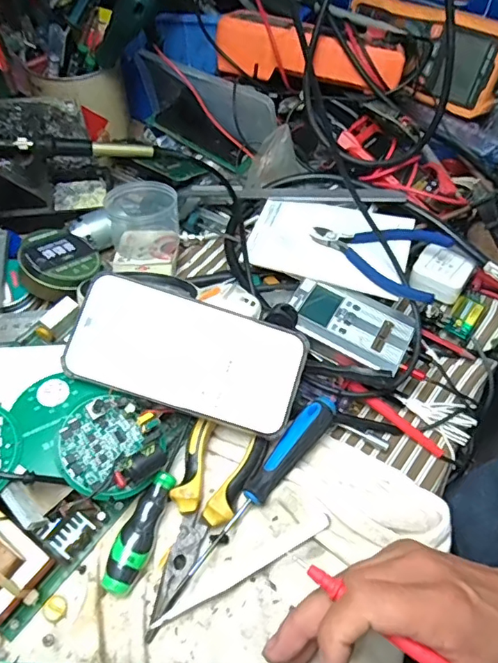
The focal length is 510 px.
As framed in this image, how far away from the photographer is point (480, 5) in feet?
1.673

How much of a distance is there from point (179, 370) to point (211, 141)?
295 millimetres

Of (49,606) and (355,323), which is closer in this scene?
(49,606)

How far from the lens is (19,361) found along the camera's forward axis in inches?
14.53

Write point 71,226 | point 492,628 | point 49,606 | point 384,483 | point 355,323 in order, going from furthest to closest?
point 71,226 → point 355,323 → point 384,483 → point 49,606 → point 492,628

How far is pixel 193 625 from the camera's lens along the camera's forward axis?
12.48 inches

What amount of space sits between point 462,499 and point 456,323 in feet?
0.486

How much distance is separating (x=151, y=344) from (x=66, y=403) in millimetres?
71

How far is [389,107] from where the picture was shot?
1.581 ft

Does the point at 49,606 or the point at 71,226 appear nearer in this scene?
the point at 49,606

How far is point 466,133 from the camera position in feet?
1.748

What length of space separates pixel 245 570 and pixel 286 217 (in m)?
0.306

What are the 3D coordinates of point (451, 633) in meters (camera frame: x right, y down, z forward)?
(0.098, 0.146, 0.248)

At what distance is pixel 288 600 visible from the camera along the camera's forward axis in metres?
0.327

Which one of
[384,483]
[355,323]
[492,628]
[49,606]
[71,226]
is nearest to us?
[492,628]

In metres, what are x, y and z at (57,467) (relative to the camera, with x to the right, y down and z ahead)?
(-0.123, 0.087, 0.329)

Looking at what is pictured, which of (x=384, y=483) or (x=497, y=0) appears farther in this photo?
(x=497, y=0)

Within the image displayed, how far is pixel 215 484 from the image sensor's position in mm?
369

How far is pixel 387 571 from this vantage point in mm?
273

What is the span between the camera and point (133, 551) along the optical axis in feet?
1.072

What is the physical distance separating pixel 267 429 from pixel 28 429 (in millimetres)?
160

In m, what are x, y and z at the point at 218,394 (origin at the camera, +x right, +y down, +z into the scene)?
(-0.022, 0.044, 0.361)

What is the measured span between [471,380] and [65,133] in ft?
1.494
